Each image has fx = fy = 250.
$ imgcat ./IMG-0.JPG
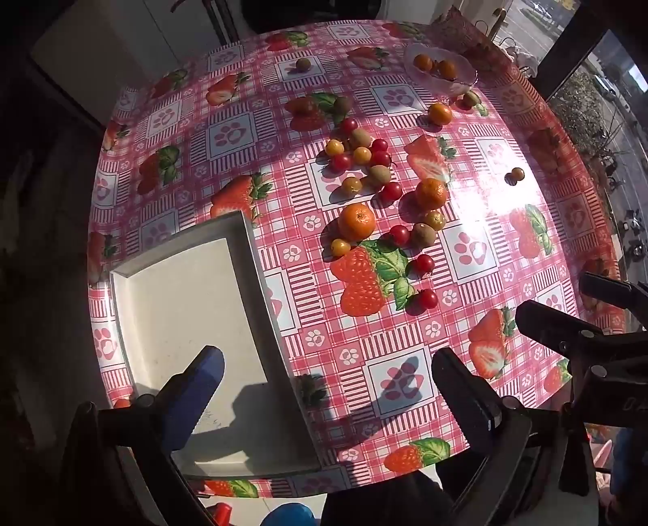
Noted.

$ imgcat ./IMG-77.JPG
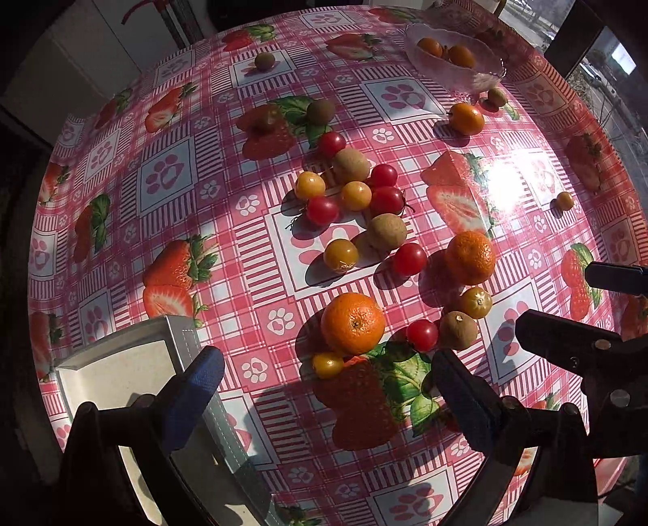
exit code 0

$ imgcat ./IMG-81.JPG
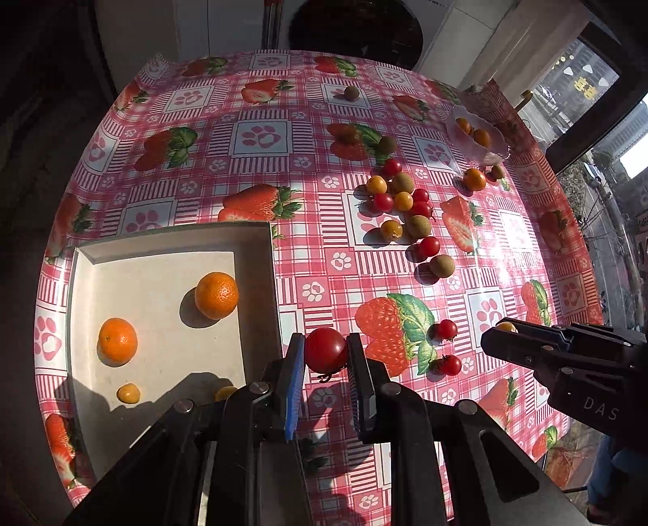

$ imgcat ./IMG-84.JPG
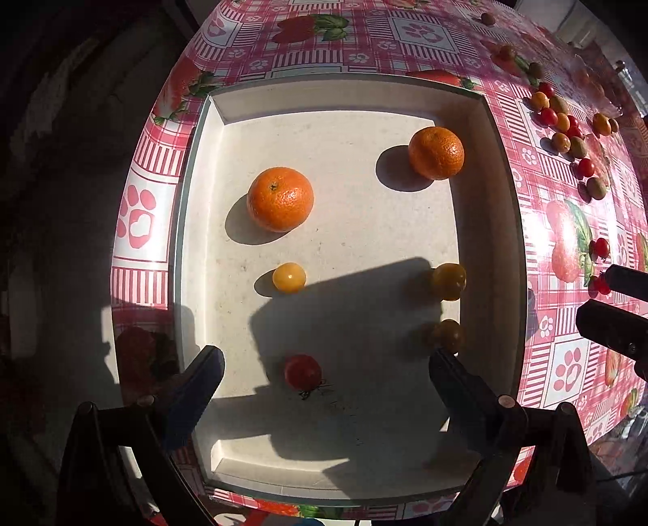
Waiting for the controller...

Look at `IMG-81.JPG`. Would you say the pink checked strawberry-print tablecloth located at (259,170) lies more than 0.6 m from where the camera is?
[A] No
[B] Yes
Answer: A
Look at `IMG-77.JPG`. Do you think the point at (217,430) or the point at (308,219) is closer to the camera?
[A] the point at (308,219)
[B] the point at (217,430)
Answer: B
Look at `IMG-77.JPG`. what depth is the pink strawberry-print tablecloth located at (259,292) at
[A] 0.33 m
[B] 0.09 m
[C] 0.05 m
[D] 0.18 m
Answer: D
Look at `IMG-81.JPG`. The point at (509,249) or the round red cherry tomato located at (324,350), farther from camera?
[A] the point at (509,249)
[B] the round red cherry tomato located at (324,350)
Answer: A
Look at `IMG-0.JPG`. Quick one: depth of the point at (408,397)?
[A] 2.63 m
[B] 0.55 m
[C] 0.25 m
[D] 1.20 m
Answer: C
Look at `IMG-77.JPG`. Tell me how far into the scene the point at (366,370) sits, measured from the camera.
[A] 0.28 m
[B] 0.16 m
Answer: B
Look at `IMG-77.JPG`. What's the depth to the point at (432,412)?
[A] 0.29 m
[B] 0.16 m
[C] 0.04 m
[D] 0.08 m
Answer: B
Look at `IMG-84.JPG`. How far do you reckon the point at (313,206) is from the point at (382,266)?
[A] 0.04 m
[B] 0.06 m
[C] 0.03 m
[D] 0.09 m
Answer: B
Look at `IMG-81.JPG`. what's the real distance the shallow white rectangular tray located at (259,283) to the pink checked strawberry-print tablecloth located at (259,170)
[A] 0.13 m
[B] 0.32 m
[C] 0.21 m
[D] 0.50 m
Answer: A
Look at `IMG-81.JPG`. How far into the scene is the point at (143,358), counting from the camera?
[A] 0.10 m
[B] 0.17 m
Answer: B
